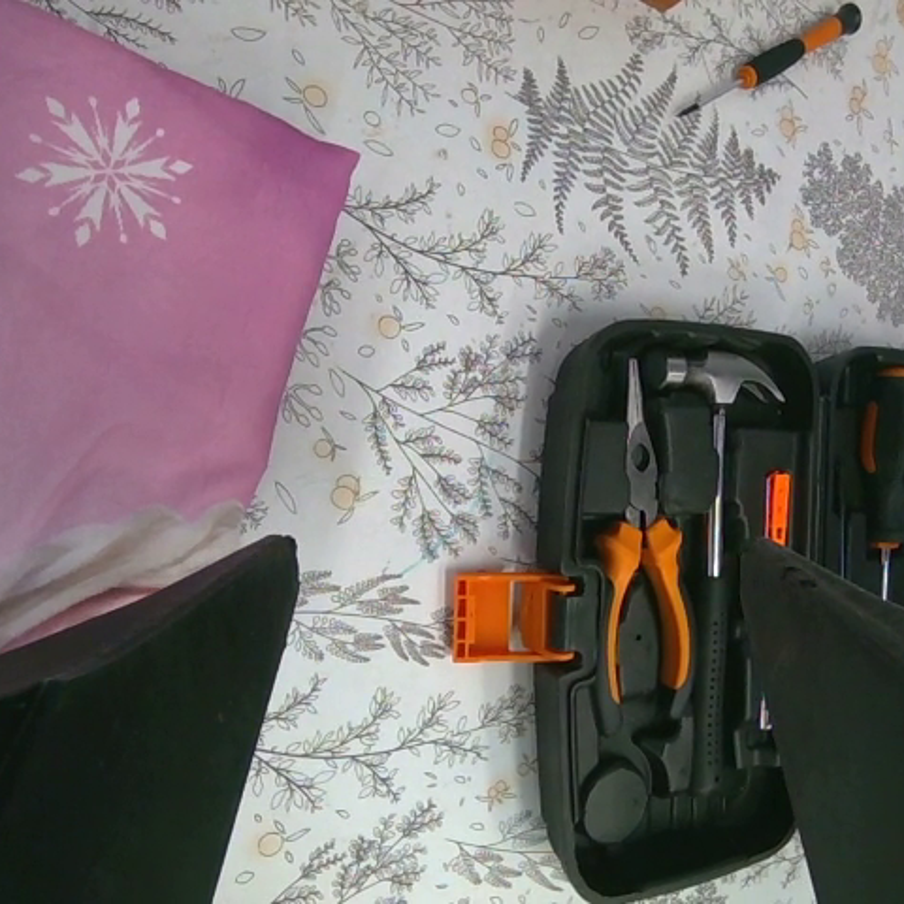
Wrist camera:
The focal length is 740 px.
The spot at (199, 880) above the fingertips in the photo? No.
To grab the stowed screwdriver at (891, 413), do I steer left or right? Right.
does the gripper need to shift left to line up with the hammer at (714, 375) No.
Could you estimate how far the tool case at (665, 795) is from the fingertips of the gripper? Around 247 millimeters.
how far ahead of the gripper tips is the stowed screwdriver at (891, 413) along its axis Around 188 millimeters.
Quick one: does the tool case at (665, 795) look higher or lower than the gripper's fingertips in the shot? Lower.
